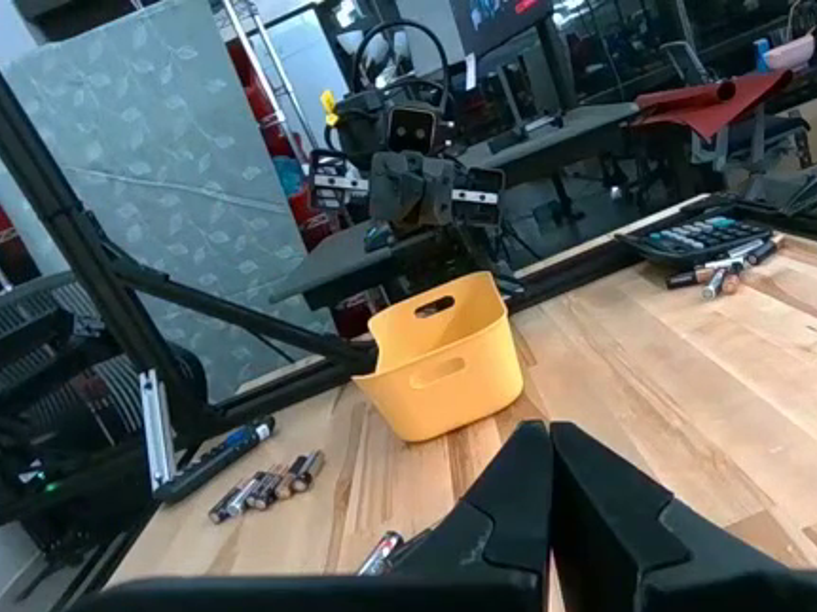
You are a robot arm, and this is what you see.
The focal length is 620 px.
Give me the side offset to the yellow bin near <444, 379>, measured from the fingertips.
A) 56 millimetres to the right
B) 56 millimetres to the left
B
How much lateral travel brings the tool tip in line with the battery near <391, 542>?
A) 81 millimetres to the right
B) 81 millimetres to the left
B
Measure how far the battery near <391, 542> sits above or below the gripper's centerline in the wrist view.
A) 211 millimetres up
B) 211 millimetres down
B
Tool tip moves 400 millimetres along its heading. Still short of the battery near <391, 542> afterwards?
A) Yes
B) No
B
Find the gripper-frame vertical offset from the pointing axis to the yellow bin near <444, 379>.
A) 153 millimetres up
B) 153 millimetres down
B
